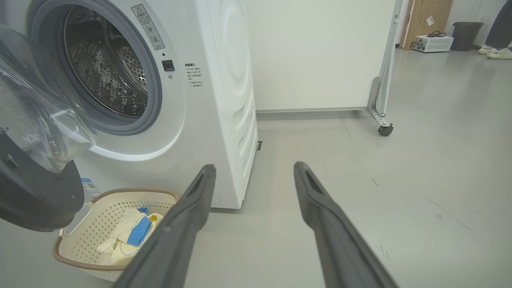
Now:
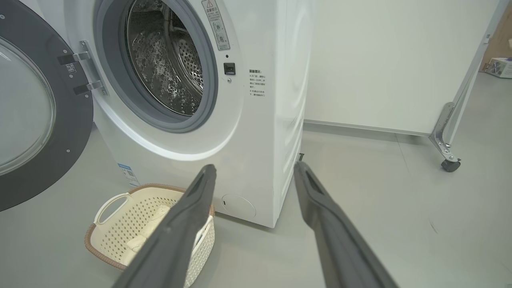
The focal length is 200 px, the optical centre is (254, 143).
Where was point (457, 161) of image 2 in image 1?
[390, 125]
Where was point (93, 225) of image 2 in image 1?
[59, 237]
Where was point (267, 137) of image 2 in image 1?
[213, 122]
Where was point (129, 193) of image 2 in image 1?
[92, 202]
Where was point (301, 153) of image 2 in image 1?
[260, 141]
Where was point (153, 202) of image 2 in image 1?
[118, 208]
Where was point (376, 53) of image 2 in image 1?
[310, 42]
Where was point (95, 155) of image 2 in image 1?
hidden
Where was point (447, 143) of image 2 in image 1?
[382, 113]
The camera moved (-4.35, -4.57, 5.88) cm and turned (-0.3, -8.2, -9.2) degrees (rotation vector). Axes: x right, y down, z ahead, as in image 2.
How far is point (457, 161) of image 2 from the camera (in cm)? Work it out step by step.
Same point in image 1: (390, 125)
Lens distortion: too large to triangulate
Estimated depth ≈ 75.6 cm
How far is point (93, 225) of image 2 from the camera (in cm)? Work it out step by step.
Same point in image 1: (59, 237)
Lens distortion: too large to triangulate
Estimated depth ≈ 48.2 cm
